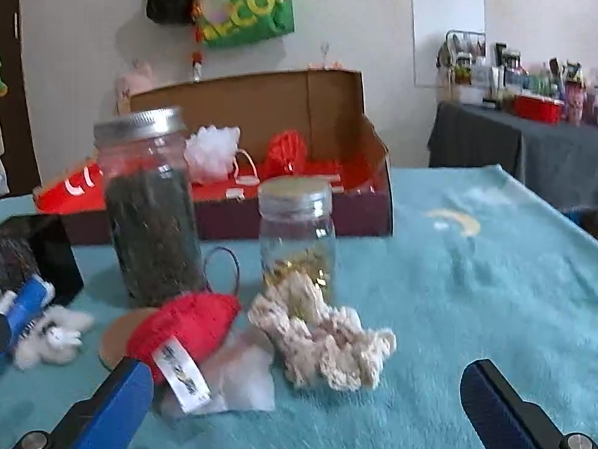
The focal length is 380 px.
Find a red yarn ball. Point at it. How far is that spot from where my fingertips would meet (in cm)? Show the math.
Where the fingertips would meet: pixel (307, 358), depth ~ 12.9 cm
Red yarn ball: pixel (197, 318), depth ~ 16.9 cm
Forward = object depth - fingertip depth = 16.9 - 12.9 = 4.0 cm
Right of the fingertips ~ -5.1 cm
Down from the fingertips ~ -0.7 cm
Distance = sqrt(forward**2 + right**2 + down**2) = sqrt(4.0**2 + (-5.1)**2 + (-0.7)**2) = 6.5 cm
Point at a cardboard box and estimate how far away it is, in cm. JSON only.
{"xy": [319, 104], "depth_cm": 50.5}
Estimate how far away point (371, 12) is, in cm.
115.4
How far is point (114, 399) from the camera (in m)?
0.082
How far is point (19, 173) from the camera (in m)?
1.357
